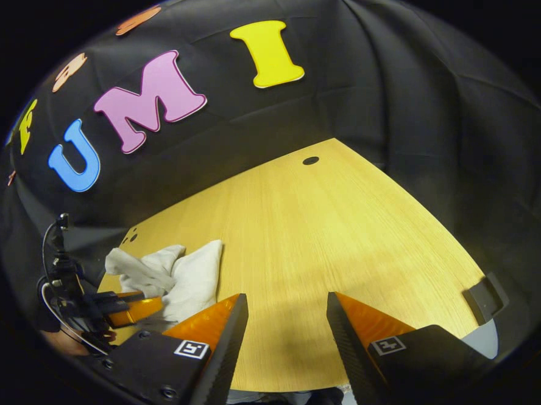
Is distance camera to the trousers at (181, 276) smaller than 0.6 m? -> yes
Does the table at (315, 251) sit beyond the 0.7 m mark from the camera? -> no
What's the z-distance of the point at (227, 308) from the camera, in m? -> 0.123
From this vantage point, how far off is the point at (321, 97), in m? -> 0.564
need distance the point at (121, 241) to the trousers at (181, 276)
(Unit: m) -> 0.782
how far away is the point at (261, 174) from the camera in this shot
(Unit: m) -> 0.669
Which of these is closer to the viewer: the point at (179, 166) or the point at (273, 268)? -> point at (273, 268)
